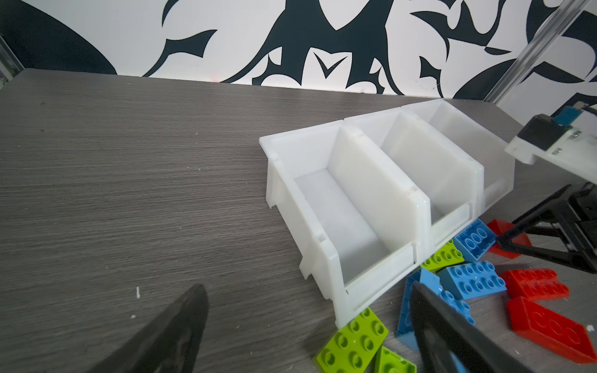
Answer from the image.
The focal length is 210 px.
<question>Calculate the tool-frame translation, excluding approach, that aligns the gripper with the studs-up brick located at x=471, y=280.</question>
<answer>Right: 19.2 cm; down: 11.9 cm</answer>
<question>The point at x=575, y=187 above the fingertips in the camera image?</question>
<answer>Yes</answer>
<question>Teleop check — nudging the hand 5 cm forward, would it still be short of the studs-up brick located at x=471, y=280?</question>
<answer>Yes</answer>
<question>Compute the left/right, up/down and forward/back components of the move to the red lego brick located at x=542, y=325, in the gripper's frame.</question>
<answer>Right: 24.8 cm; down: 14.0 cm; forward: 6.5 cm</answer>
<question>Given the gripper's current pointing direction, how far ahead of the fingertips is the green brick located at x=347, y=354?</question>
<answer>Roughly 3.0 cm</answer>
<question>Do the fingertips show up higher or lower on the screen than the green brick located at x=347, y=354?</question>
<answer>Higher</answer>
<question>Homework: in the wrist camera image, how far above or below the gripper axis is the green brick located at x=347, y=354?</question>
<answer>Down: 11.0 cm</answer>
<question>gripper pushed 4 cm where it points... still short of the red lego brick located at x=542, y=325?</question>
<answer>Yes</answer>
